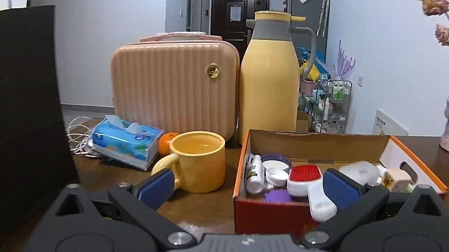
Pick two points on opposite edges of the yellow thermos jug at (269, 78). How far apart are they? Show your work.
Actual size: about 13.3 cm
Endpoints: (240, 75), (299, 83)
Size in pixels = sqrt((299 - 240)^2 + (83 - 75)^2) = 60 px
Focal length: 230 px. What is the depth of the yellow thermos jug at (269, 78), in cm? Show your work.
Depth = focal length * actual size / size in pixels = 230 * 13.3 / 60 = 51.0 cm
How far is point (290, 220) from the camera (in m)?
0.26
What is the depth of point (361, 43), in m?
1.79
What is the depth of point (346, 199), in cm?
10.4
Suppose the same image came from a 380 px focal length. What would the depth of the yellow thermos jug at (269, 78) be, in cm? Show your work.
Depth = focal length * actual size / size in pixels = 380 * 13.3 / 60 = 84.2 cm
